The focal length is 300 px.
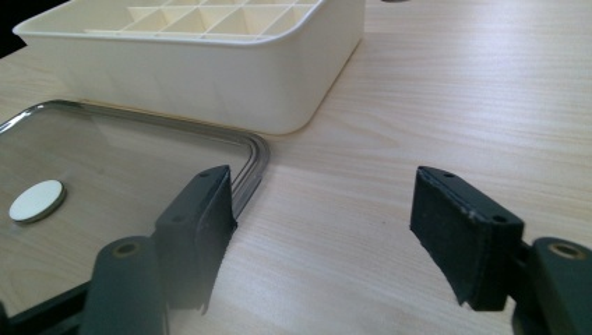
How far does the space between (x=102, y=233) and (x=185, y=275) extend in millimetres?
156

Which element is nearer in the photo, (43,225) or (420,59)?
(43,225)

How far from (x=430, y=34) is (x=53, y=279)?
363 mm

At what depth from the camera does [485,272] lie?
0.228ft

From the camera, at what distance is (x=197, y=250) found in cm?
6.9

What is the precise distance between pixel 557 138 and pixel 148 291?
235mm

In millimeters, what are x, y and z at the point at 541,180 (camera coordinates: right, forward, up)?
(138, 169, -8)

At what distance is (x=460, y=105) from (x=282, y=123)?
13.2 cm

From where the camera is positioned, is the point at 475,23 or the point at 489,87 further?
the point at 475,23

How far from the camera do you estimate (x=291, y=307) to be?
0.143 meters

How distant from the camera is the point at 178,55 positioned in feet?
0.660

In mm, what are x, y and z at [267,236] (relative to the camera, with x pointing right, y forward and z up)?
(-16, 172, -39)

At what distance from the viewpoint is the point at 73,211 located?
210mm

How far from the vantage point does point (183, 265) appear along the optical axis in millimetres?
70

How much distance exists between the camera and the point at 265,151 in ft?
0.724

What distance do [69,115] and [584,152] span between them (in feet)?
1.390

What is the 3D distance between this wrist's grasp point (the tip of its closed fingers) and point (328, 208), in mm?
69

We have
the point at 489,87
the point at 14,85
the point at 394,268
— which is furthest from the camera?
the point at 14,85

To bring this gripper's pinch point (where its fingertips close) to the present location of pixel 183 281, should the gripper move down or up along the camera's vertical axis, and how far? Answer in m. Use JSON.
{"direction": "down", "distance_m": 0.020}

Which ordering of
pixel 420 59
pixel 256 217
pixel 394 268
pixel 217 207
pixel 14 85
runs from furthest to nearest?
pixel 14 85 → pixel 420 59 → pixel 256 217 → pixel 394 268 → pixel 217 207

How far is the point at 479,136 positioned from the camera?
199 millimetres

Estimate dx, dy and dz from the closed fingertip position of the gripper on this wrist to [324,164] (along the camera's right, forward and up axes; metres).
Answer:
(0.011, 0.091, 0.009)

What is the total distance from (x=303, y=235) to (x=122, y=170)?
0.510 feet

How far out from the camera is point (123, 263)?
6.0 cm

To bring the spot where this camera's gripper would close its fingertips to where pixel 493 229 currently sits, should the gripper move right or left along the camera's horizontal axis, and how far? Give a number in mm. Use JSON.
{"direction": "right", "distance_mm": 34}

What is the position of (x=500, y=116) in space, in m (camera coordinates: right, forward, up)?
(0.142, 0.208, 0.035)
